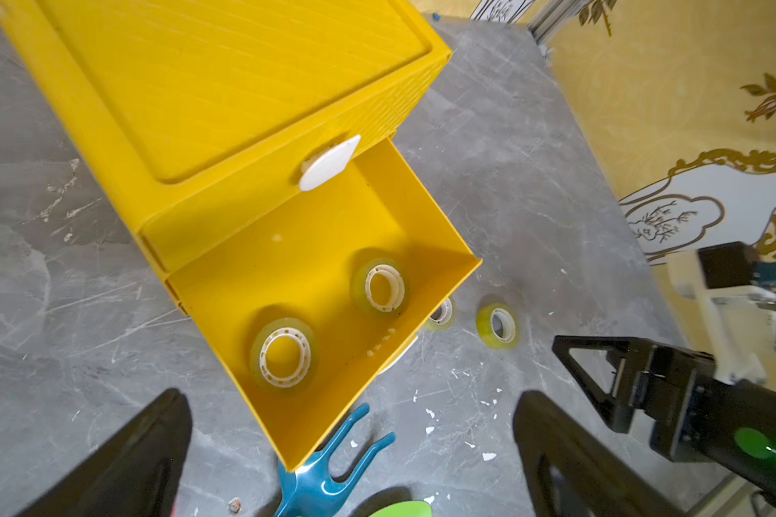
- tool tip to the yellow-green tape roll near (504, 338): 36.7 cm
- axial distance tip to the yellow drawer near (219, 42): 10.9 cm
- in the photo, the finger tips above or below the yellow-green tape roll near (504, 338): below
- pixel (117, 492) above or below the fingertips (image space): below
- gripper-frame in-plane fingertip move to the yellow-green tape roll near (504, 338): right: 18.3 cm / down: 21.4 cm
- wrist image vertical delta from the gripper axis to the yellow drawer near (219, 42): up: 8.3 cm
